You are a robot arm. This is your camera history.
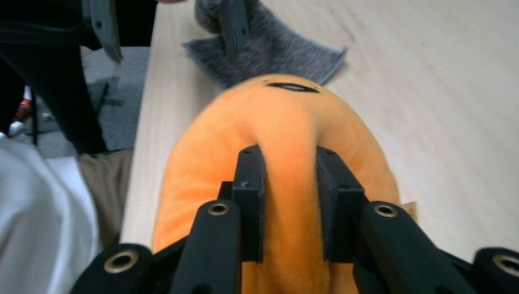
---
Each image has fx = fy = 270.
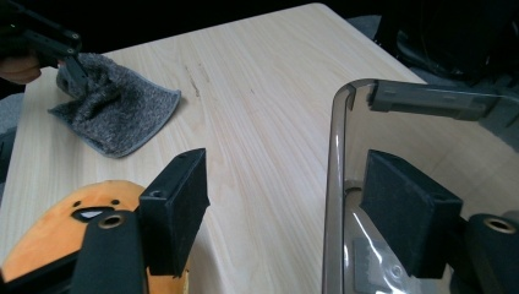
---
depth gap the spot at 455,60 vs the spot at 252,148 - 1049 millimeters
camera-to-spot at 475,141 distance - 241 millimeters
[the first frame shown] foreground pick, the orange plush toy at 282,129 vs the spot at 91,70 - the orange plush toy at 282,129
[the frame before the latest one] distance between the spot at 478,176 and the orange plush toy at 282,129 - 208 millimeters
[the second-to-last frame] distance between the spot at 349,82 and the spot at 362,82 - 15 millimeters
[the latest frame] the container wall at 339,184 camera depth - 163 millimeters
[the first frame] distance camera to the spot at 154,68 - 324 millimeters
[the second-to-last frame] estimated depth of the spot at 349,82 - 293 millimeters
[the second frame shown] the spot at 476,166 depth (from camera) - 252 millimeters
